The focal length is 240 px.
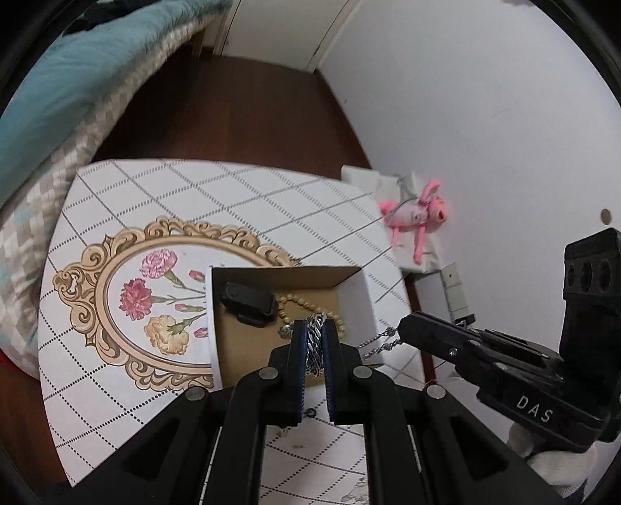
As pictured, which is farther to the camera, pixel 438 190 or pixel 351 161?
pixel 351 161

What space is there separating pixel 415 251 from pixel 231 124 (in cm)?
103.9

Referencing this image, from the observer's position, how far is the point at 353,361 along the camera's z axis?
3.46 inches

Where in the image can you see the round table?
(117, 408)

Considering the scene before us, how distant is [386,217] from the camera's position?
0.81m

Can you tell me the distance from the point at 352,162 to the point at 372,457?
1398 mm

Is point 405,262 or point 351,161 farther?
point 351,161

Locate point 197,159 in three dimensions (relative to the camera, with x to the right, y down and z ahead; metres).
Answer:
(-0.479, -0.434, 0.840)

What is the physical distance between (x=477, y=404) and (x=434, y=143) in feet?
3.42

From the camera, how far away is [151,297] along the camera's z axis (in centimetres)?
22.7

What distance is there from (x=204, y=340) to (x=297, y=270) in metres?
0.13

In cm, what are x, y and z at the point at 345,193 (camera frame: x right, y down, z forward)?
(6.3, -13.2, 43.4)

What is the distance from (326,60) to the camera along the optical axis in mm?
1514

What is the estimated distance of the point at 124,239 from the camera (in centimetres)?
23.2

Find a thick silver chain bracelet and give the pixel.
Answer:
(313, 342)

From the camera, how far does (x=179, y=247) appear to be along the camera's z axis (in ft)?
0.87

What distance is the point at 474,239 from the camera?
0.69m

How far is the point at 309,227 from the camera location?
0.36 meters

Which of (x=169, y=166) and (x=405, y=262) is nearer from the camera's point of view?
(x=169, y=166)

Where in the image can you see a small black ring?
(311, 412)

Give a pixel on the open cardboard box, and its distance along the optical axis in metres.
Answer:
(357, 288), 0.289 metres
